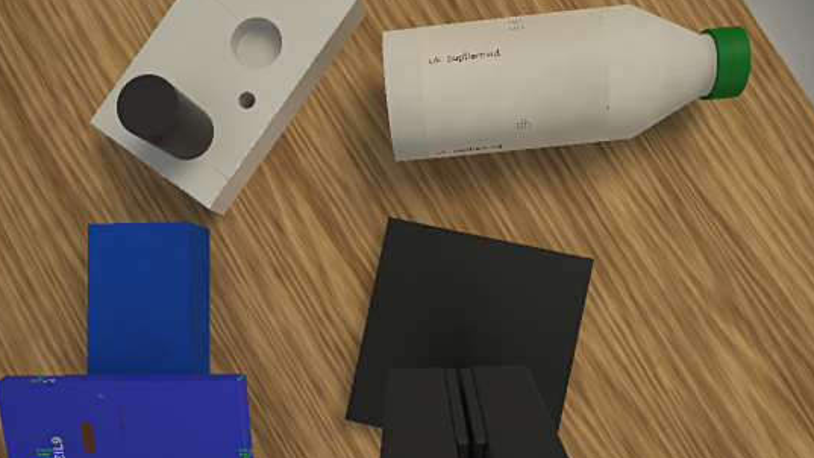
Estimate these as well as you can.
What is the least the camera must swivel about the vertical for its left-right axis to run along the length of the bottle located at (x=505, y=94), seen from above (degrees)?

5°.

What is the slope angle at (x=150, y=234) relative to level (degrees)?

0°.

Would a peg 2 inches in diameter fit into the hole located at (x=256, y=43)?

No.

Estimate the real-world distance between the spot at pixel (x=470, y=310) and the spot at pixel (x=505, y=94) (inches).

4 inches.

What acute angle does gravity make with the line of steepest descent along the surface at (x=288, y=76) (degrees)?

89°.

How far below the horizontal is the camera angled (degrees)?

82°.

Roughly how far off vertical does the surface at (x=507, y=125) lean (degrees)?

37°.

